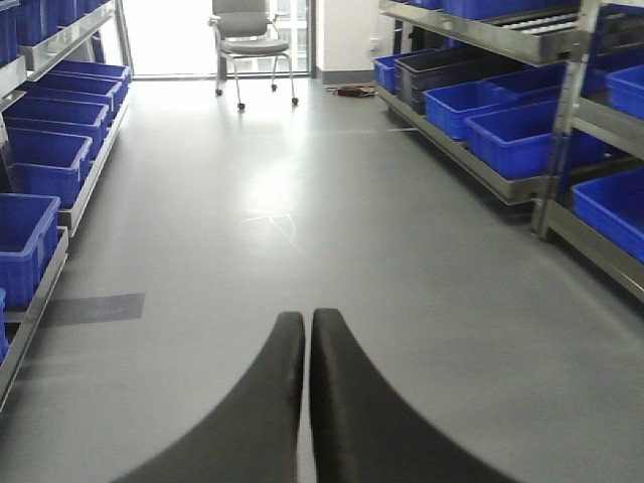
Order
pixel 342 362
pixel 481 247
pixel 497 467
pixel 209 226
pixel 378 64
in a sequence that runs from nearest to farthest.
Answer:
pixel 342 362 → pixel 497 467 → pixel 481 247 → pixel 209 226 → pixel 378 64

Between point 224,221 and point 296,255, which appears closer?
point 296,255

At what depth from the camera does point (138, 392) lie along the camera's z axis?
1.344 metres

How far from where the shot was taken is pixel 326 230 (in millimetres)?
2098

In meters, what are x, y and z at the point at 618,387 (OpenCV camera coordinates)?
(0.816, 0.449, 1.328)

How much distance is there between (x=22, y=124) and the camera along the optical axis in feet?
6.953

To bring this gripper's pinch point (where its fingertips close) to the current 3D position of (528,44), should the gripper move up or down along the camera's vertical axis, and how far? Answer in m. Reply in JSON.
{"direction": "up", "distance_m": 0.666}

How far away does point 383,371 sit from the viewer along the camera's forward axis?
1.395m

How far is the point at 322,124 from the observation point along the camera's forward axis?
3.381m

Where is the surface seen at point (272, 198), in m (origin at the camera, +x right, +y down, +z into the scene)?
(-0.185, -0.098, 2.392)

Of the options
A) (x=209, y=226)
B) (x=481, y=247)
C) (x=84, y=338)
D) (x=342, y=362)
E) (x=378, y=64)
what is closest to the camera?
(x=342, y=362)

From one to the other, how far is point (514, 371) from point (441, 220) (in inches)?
34.38

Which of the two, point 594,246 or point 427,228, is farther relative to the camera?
point 427,228

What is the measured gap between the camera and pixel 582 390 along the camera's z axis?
4.346ft

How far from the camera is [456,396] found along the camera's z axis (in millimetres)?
1318

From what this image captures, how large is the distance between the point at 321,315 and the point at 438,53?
3160 mm

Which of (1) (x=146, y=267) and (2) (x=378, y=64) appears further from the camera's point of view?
(2) (x=378, y=64)

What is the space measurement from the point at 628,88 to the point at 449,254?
2.606 feet

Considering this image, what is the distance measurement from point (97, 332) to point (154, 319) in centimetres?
17.1

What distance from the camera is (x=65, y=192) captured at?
177.9 centimetres

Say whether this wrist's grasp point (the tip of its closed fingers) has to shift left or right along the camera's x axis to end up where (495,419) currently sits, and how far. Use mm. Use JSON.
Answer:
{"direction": "right", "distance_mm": 462}

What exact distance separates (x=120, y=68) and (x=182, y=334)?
7.482 feet

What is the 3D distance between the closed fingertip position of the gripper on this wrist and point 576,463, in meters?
1.298

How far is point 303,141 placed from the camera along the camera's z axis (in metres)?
3.085

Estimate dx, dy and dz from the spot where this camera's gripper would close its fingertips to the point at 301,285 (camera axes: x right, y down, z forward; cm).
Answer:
(-3.3, 20.6, 164.1)

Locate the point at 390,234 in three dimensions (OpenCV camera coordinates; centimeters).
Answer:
(33.3, 6.7, 206.1)

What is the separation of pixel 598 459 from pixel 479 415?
26.8cm
